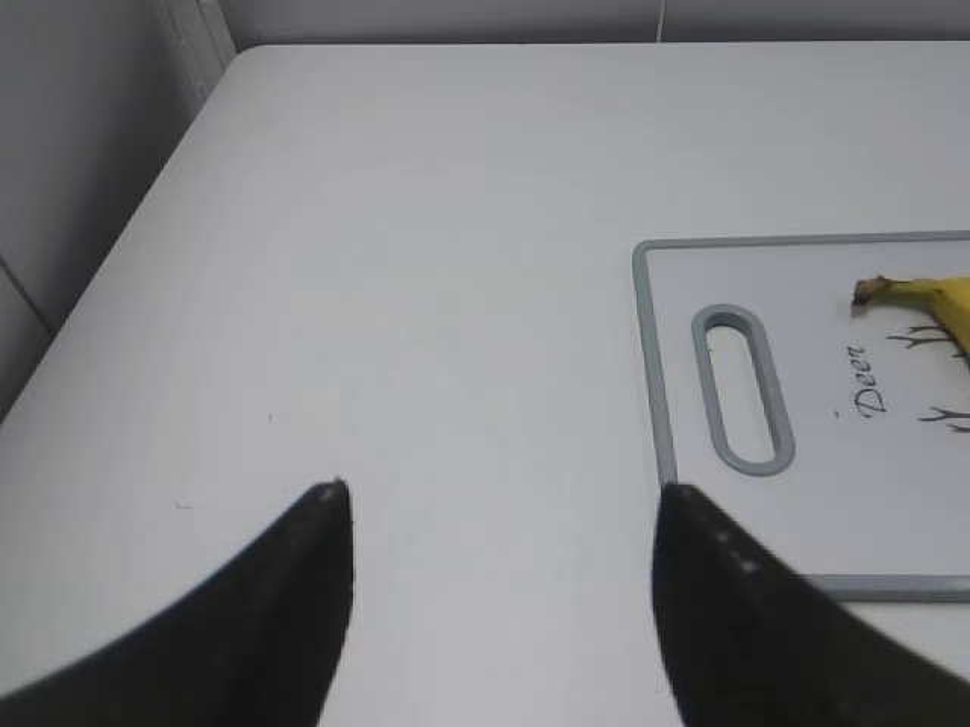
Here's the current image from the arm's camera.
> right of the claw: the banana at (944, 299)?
yes
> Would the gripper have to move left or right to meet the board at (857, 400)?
right
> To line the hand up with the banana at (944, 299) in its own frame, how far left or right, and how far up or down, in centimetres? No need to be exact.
right by 24 cm, then down by 5 cm
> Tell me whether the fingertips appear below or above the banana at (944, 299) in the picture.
below
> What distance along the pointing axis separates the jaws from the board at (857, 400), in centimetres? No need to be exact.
26 cm
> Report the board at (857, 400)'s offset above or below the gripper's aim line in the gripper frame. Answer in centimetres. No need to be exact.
down by 9 cm
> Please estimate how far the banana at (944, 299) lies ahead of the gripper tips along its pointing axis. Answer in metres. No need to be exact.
0.29 m
